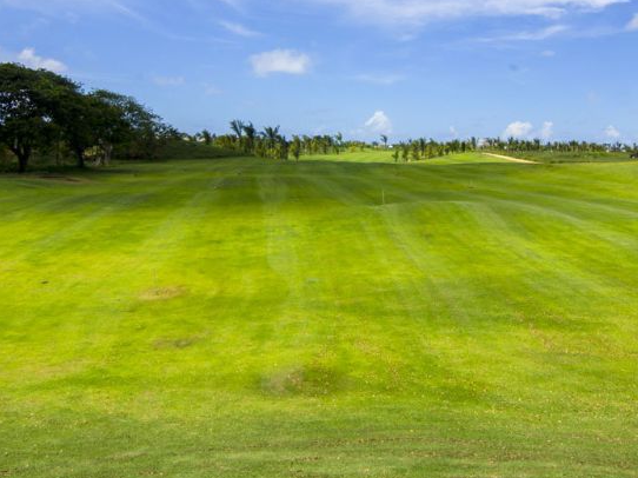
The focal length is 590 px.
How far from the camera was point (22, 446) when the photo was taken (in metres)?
13.6

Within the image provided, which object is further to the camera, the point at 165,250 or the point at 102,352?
the point at 165,250

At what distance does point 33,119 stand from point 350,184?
47.0 meters

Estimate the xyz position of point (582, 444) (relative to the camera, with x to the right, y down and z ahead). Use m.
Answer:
(5.62, 4.37, 12.63)

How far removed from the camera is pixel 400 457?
40.1 ft

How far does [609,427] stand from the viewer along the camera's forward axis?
13.5 m

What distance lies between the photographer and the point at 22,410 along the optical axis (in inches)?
630

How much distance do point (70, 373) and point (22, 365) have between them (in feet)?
6.06

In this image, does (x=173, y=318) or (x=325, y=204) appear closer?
(x=173, y=318)

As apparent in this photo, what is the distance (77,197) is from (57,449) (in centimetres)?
4125

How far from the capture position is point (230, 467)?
12034mm

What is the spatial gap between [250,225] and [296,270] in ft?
33.7

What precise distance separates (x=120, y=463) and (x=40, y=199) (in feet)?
141

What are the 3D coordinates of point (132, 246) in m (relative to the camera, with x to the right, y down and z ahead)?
(-10.17, 0.37, 33.24)

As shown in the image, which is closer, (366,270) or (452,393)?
(452,393)

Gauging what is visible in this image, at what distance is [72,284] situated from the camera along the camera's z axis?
27.0m

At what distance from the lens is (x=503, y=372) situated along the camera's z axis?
17.1 m

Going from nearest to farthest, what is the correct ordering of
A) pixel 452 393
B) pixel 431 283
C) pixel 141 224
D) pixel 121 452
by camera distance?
1. pixel 121 452
2. pixel 452 393
3. pixel 431 283
4. pixel 141 224

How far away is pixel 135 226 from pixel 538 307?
2586 centimetres

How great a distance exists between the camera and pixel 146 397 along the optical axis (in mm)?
16619

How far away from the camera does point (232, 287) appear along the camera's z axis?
85.5 feet

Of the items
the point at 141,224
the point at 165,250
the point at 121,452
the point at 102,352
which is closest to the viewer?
the point at 121,452

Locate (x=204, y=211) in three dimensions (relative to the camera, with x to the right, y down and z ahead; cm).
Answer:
(-812, -202, 4268)
